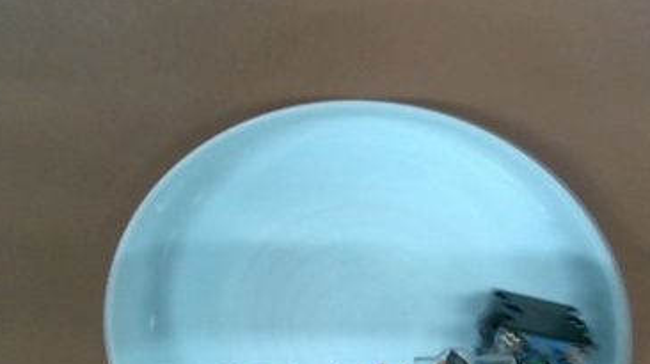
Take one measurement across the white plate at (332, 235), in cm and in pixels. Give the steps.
Actual span ≈ 17.5 cm
Edge pixels: (109, 279), (622, 288)
Apparent span = √((622 − 109)² + (288 − 279)²) = 513 px
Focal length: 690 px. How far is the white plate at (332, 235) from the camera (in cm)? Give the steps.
Distance = focal length × actual span / apparent span = 690 × 17.5 / 513 = 23.5 cm
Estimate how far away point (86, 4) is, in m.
0.22
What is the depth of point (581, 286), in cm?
24.5
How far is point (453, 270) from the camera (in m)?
0.25
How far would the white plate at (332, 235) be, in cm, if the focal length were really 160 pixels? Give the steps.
Distance = focal length × actual span / apparent span = 160 × 17.5 / 513 = 5.5 cm
